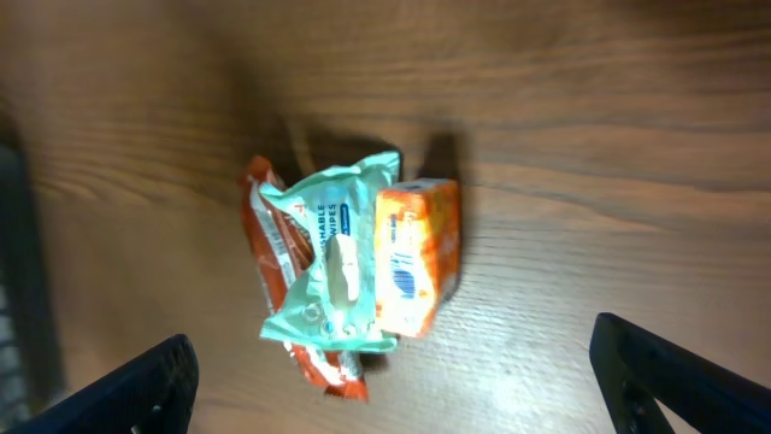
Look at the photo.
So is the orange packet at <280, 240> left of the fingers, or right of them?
left
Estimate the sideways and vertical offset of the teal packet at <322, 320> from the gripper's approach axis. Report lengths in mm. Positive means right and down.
[-37, 83]
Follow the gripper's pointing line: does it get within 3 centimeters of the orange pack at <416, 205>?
yes
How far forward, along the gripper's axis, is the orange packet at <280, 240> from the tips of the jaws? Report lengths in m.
0.155
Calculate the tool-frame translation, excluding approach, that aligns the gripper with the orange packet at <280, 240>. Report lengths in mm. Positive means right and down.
[-68, 51]
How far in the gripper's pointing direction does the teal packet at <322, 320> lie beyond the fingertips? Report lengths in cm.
11.5
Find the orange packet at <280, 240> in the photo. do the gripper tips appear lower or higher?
lower
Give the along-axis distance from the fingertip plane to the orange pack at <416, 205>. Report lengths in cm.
9.5
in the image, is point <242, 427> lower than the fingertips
yes
